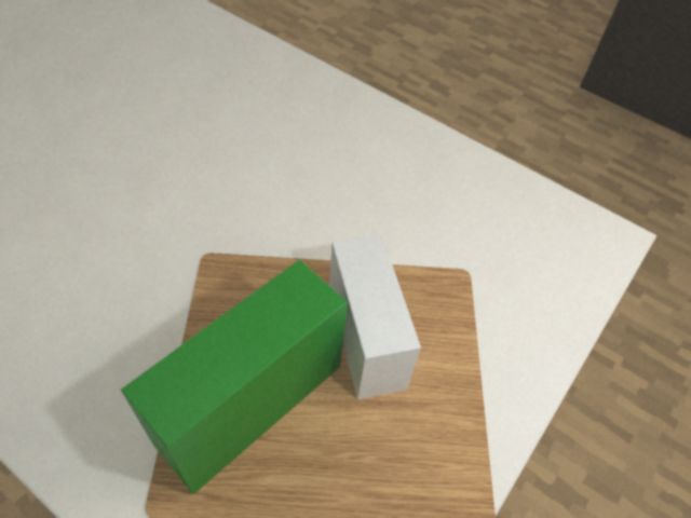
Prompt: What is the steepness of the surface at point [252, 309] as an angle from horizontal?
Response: about 0°

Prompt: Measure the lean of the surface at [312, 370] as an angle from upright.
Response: about 0°

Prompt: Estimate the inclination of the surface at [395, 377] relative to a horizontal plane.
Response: about 90°

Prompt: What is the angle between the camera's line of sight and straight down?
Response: about 36°

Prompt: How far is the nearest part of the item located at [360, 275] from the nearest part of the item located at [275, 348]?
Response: about 0.8 cm

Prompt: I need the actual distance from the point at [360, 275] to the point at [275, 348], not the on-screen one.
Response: about 12.3 cm

